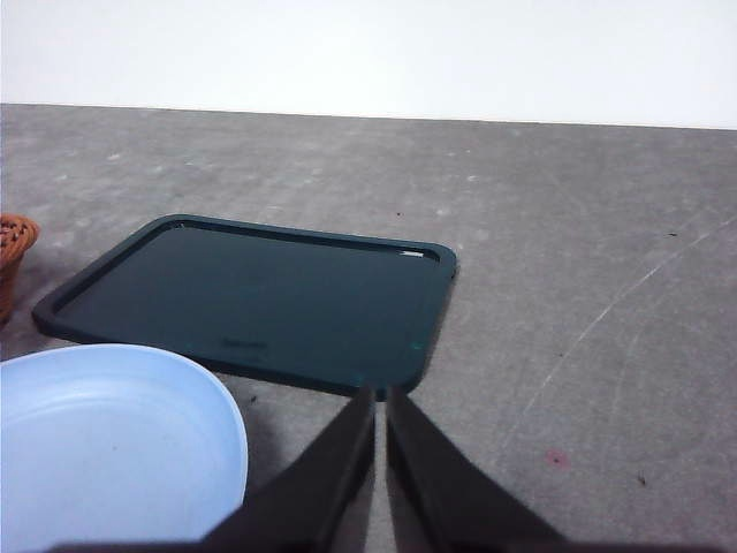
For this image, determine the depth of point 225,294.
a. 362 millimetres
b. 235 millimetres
a.
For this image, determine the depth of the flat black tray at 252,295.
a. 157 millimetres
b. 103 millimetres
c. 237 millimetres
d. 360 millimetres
d.
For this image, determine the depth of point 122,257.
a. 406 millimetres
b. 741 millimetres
a.
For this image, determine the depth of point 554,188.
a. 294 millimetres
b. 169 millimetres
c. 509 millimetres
c.
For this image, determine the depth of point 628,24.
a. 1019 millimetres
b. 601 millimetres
b.
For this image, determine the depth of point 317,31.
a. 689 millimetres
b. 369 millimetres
a.
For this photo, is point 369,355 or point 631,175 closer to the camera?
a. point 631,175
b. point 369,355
b.
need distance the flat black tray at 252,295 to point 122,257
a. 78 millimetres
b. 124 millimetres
b.
